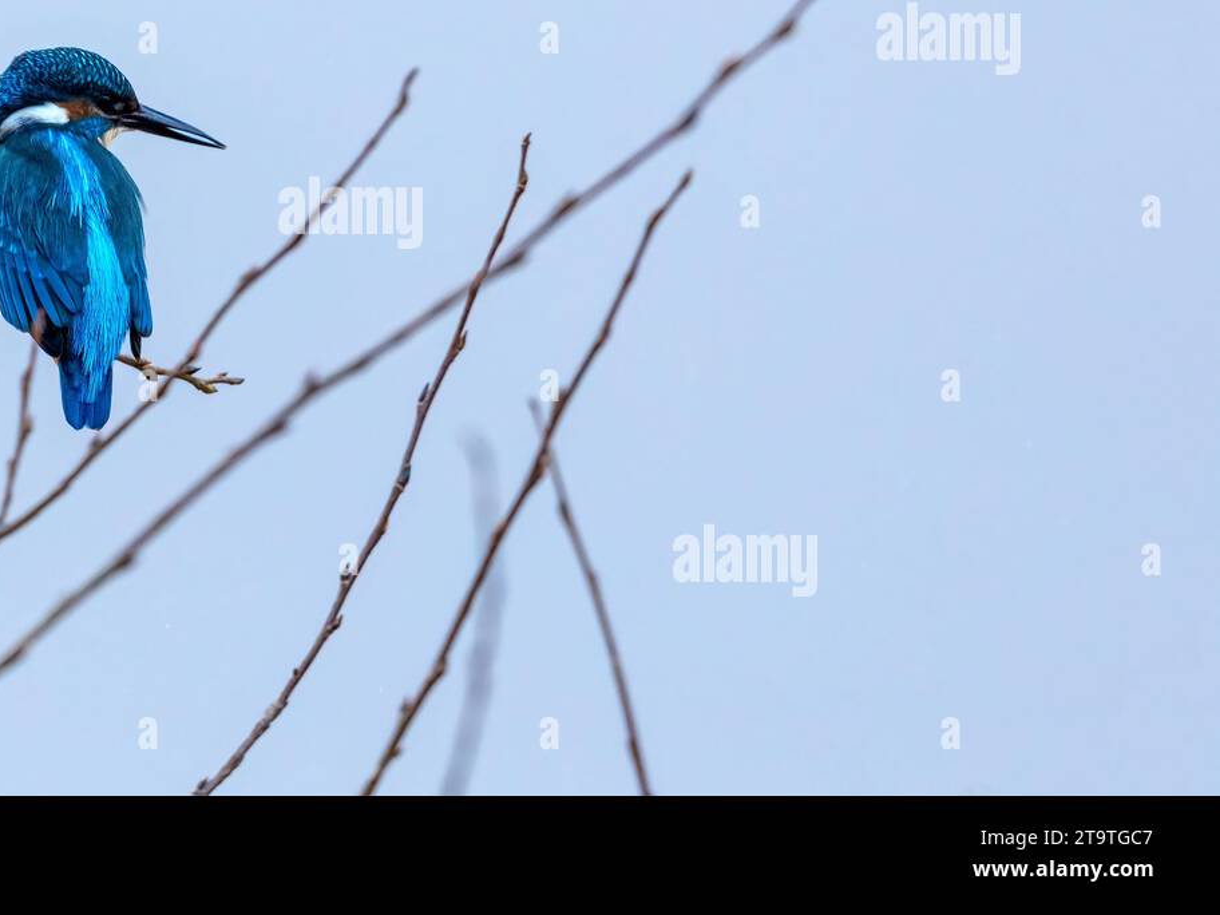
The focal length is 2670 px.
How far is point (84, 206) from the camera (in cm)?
80.7
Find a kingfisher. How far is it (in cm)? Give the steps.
Location: (62, 216)
Opposite edges: (48, 48), (83, 424)
Apparent size = √((83 - 48)² + (424 - 48)²) = 378 px
Actual size ≈ 11.5 cm
Depth = focal length · actual size / apparent size = 2670 · 11.5 / 378 = 81.2 cm
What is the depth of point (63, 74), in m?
0.873
